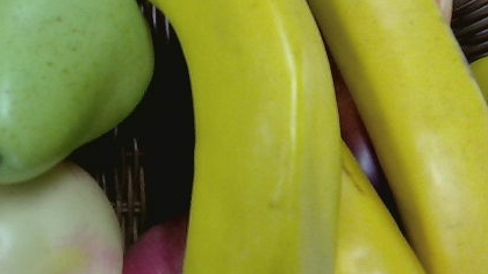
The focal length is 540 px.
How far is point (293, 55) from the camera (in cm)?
13.3
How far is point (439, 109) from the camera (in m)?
0.170
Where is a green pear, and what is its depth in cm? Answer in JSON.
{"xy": [41, 34], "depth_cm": 15.3}
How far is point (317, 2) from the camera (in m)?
0.193
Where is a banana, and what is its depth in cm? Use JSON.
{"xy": [396, 53], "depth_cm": 17.5}
